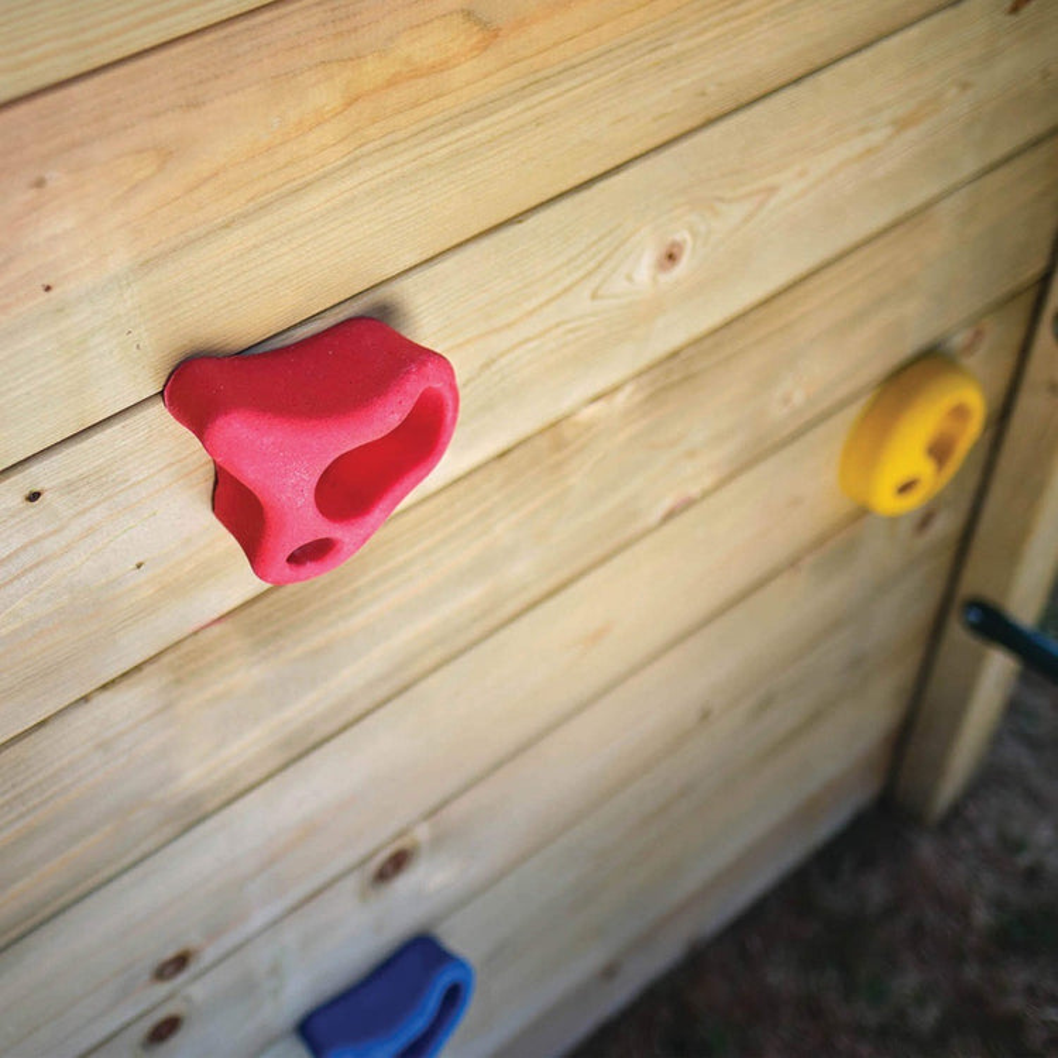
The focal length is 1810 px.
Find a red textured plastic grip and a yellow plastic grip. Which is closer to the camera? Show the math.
Red textured plastic grip: at (316, 440), depth ≈ 72.8 cm
Yellow plastic grip: at (911, 436), depth ≈ 108.2 cm
Depths: 72.8 < 108.2
Closer to the camera: red textured plastic grip
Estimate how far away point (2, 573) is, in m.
0.746
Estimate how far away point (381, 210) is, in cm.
75.9
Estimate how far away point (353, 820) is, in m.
0.991
